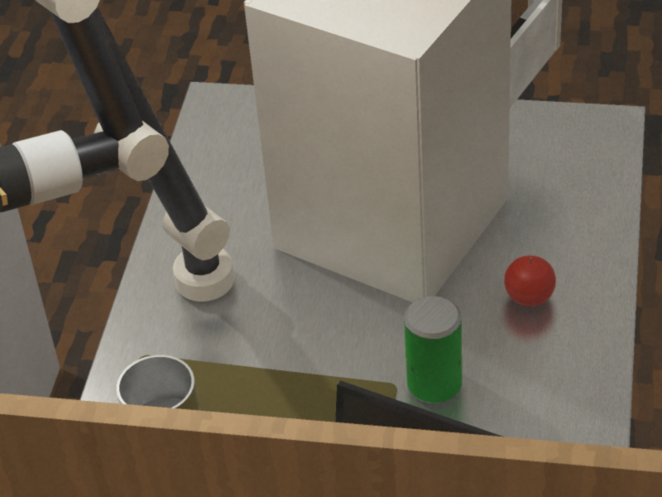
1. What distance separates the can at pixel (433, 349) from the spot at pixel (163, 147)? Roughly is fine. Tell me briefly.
~38 centimeters
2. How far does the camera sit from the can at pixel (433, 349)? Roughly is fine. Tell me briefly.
191 centimeters or so.
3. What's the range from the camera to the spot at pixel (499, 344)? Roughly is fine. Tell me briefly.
Close to 204 centimeters.
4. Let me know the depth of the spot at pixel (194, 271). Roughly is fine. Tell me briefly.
211 centimeters, roughly.
